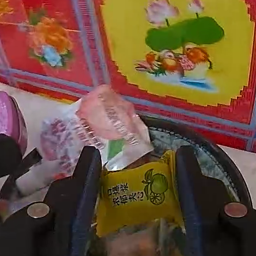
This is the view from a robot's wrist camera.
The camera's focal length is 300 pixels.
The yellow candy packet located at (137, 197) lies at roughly 5 inches from the camera.
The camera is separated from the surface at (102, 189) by 5 inches.
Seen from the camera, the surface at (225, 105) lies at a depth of 9 inches.
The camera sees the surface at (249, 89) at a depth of 8 inches.
